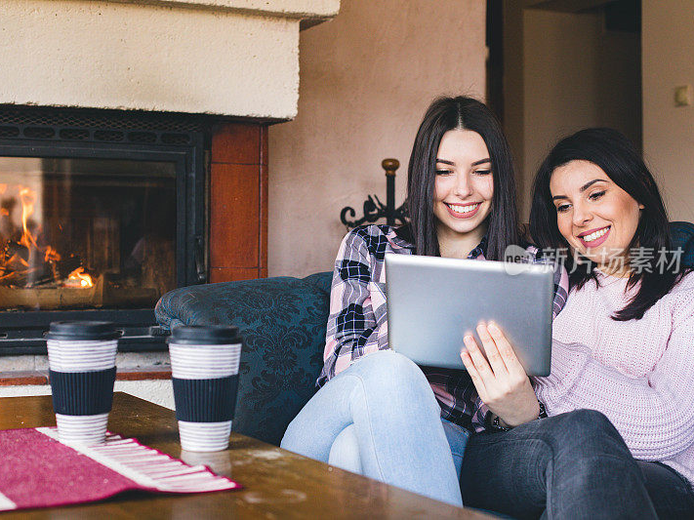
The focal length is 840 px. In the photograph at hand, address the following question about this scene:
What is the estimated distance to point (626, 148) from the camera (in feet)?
5.13

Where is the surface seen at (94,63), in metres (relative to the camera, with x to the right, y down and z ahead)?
(-0.68, -0.53, 2.22)

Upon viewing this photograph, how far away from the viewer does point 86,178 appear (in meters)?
2.42

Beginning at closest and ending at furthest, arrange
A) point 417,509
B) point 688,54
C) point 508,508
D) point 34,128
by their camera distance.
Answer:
point 417,509
point 508,508
point 34,128
point 688,54

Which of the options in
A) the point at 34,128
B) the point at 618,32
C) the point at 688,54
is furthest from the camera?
the point at 618,32

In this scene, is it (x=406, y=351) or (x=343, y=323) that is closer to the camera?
(x=406, y=351)

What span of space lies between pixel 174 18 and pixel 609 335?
147cm

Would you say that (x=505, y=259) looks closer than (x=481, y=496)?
No

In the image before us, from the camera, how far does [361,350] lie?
59.8 inches

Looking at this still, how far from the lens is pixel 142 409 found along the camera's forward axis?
1220 millimetres

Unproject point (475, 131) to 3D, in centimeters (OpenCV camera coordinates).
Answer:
(26, -26, 169)

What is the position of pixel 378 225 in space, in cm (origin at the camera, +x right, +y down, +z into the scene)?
(7, -7, 178)

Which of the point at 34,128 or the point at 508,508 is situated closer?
the point at 508,508

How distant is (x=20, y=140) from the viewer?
7.50ft

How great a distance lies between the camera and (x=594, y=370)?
4.54 feet

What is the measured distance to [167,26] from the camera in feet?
7.47

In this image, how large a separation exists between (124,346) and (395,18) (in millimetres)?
1612

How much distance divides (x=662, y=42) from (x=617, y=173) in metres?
2.70

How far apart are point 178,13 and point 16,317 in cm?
95

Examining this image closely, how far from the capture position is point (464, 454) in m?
1.41

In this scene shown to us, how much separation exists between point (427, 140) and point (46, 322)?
1245 mm

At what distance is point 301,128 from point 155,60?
815 mm

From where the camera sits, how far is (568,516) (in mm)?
959
